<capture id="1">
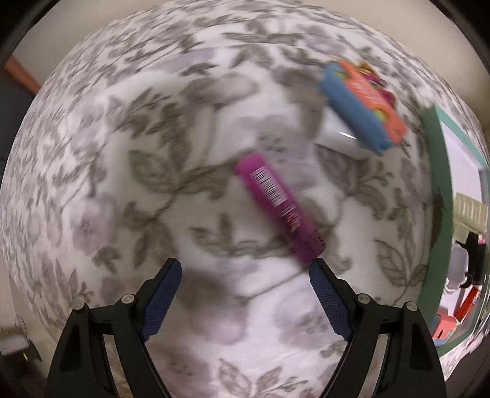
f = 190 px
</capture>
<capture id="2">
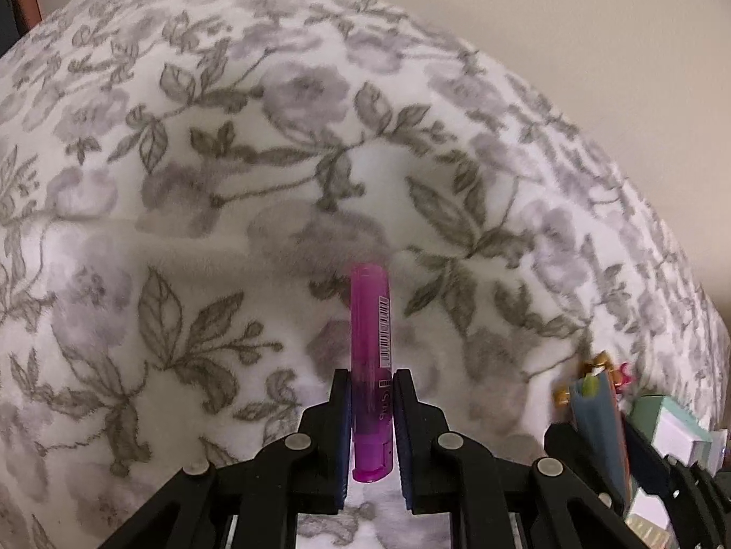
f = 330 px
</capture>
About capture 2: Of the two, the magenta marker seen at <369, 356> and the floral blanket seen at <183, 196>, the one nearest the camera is the magenta marker.
